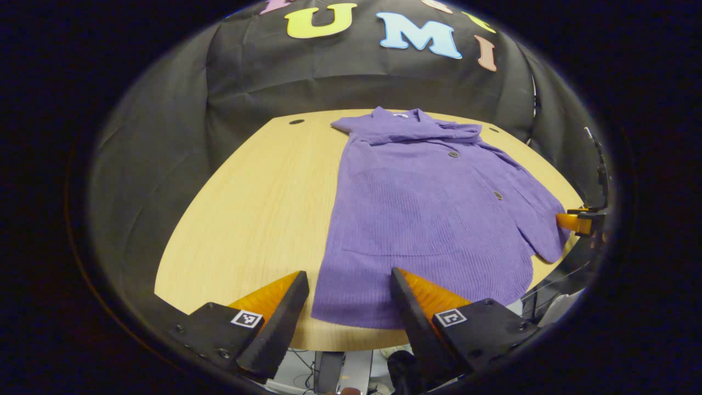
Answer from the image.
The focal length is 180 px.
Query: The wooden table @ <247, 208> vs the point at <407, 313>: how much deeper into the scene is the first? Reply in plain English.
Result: The wooden table @ <247, 208> is farther from the camera than the point at <407, 313> by 15.5 centimeters.
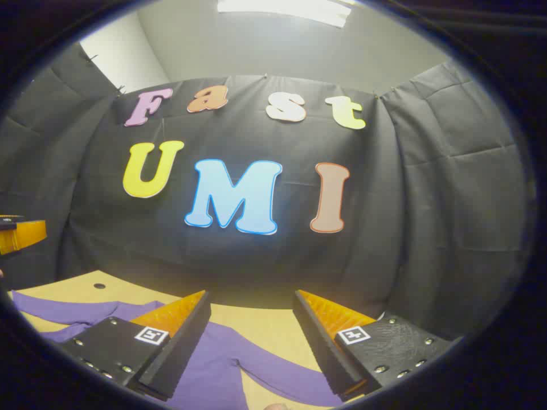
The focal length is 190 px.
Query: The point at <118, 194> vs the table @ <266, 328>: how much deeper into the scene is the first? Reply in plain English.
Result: The point at <118, 194> is farther from the camera than the table @ <266, 328> by 15.6 centimeters.
